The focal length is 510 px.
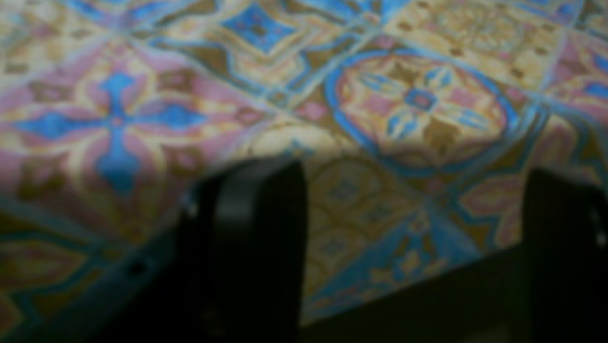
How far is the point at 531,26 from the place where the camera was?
290 millimetres

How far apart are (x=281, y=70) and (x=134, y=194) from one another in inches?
3.39

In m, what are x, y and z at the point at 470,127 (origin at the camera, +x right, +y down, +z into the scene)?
(0.074, -0.020, 0.221)

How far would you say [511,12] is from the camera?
30.0 centimetres

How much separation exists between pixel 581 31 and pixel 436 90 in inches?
4.85

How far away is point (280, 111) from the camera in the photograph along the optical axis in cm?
22.2

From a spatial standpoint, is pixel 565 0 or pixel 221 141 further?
pixel 565 0

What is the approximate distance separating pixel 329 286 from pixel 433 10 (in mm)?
165

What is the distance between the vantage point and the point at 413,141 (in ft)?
0.71

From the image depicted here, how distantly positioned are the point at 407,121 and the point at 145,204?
109 millimetres

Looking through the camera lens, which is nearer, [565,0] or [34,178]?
[34,178]

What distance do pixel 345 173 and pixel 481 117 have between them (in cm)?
6.9

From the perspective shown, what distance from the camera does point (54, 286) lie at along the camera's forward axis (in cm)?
21.4

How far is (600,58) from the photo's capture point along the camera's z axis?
27.0cm

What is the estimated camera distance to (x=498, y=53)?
26.8 centimetres

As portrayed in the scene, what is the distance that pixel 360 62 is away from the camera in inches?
9.89

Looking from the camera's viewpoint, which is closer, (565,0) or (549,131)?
(549,131)

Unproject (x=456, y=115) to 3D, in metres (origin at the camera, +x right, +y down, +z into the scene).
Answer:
(0.069, -0.026, 0.227)

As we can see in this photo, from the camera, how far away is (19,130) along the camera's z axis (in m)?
0.20

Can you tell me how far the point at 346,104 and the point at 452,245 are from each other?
94 mm

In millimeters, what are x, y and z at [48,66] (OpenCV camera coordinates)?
(-99, -41, 233)
